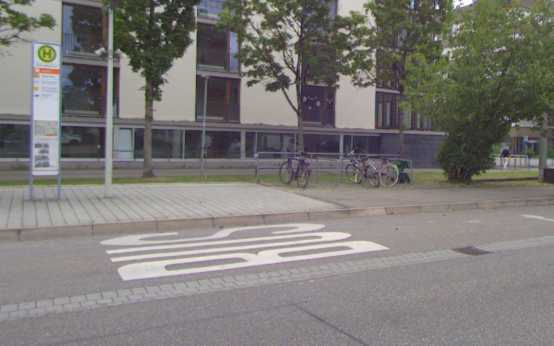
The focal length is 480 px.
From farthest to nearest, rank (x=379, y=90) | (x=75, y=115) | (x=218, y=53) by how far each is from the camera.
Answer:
(x=379, y=90) → (x=218, y=53) → (x=75, y=115)

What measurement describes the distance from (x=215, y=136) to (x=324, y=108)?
9.84 meters

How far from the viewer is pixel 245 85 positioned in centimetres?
2733

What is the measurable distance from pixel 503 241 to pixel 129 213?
6387 mm

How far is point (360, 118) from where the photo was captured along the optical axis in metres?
31.2

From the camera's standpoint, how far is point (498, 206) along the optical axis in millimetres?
11651

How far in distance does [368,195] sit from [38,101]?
7554 mm

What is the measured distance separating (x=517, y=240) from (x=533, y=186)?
8.69 m

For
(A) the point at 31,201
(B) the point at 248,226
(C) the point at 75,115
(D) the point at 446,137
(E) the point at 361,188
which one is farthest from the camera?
(C) the point at 75,115

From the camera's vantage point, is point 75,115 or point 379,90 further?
point 379,90

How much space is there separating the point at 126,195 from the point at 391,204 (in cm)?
582

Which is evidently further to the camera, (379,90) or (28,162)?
(379,90)

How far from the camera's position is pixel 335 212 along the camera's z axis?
997 centimetres

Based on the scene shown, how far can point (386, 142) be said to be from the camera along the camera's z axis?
30.8 meters

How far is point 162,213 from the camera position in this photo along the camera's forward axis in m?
8.61

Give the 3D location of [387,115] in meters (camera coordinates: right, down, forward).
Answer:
(7.55, -3.73, 32.41)

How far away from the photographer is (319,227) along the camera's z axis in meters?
8.74

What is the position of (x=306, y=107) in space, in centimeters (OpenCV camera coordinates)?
(205, -430, 3262)

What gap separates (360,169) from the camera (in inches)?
613

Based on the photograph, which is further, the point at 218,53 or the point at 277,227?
the point at 218,53

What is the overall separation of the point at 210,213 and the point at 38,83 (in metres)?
4.49

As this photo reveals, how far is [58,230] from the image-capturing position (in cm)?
755

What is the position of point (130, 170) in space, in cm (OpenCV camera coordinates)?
(-615, -13, 2082)
